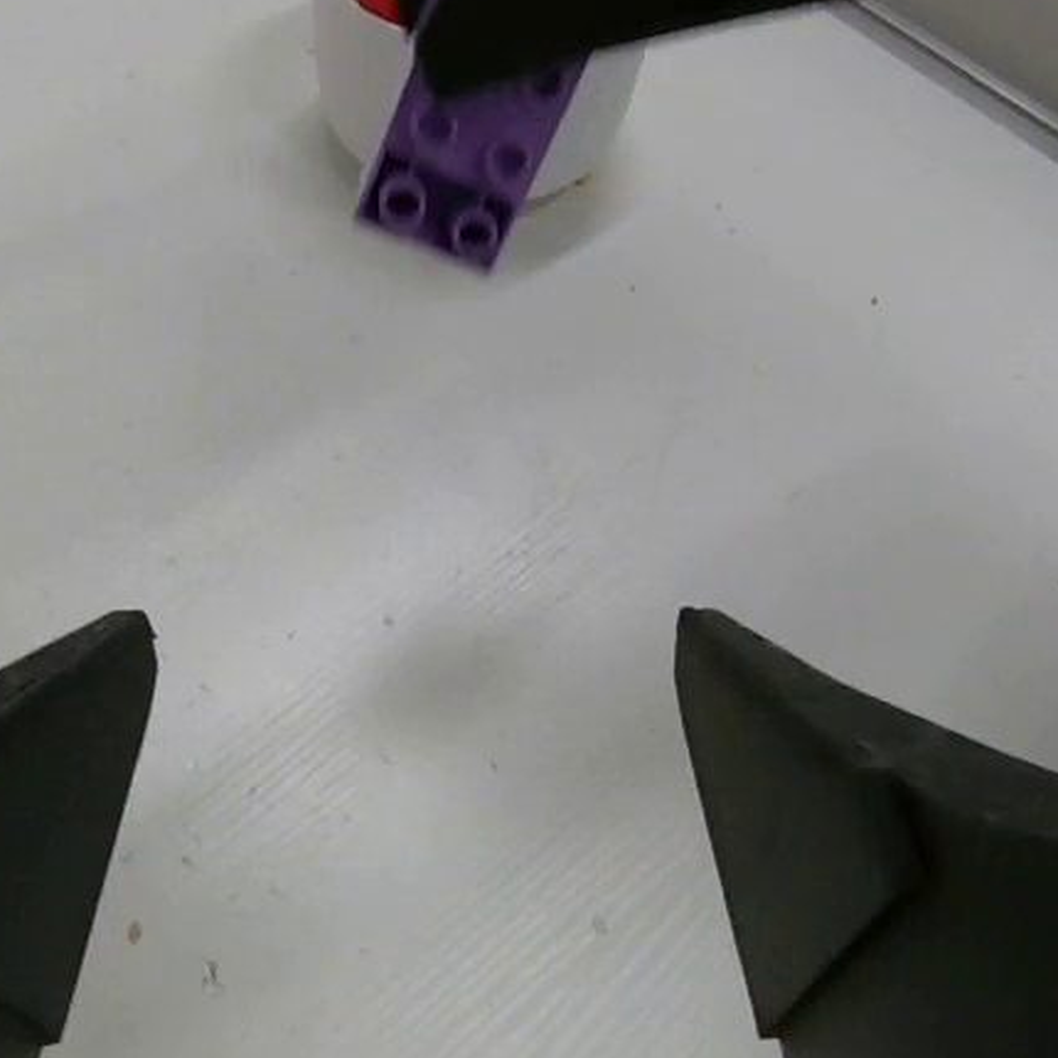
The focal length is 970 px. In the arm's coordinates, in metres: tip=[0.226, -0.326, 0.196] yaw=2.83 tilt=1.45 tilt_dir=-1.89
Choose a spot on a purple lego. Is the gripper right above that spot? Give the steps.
Purple lego: at (456, 166)
Spot straight below the gripper: (388, 881)
Error right in the picture ≈ 0.008 m
Error up in the picture ≈ 0.101 m
Picture right, in the arm's axes = (cos(yaw), sin(yaw)) = (cos(2.83), sin(2.83)) = (-0.952, 0.307)
Picture up, in the arm's axes = (-sin(yaw), cos(yaw)) = (-0.307, -0.952)
Move = error right * picture right + error up * picture up = 0.008 * (-0.952, 0.307) + 0.101 * (-0.307, -0.952) = (-0.039, -0.094) m
Goal = tip + move = (0.226, -0.326) + (-0.039, -0.094) = (0.187, -0.420) m
Distance to move = sqrt((-0.039)^2 + (-0.094)^2) = 0.102 m
Lined up (within 0.02 m)? 0.102 >= 0.02, so no
